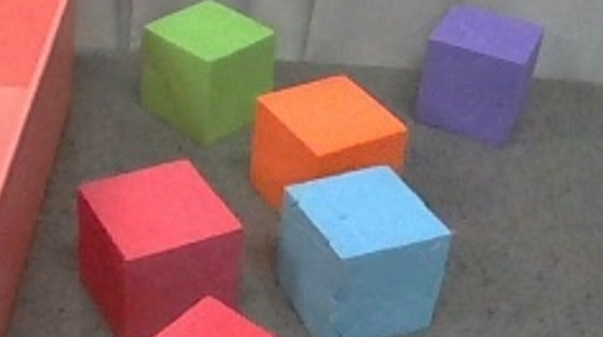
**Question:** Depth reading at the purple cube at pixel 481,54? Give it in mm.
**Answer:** The camera is 631mm from the purple cube at pixel 481,54.

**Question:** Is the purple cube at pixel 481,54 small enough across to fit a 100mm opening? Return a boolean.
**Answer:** true

